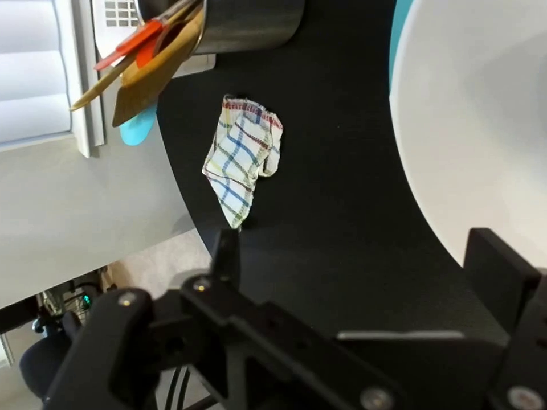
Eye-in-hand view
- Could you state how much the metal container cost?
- The price of the container cannot be determined from the photo.
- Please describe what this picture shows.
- The picture shows a black tabletop seen from above a dark gripper, with a crumpled checked cloth, a metal container of utensils and part of a large white round object on it.
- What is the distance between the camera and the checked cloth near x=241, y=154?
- Around 66.6 centimeters.
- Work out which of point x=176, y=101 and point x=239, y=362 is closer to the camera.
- Point x=239, y=362 is closer.
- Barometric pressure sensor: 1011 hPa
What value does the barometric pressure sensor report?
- 1011 hPa
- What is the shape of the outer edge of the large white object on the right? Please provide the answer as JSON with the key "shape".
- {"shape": "curved"}
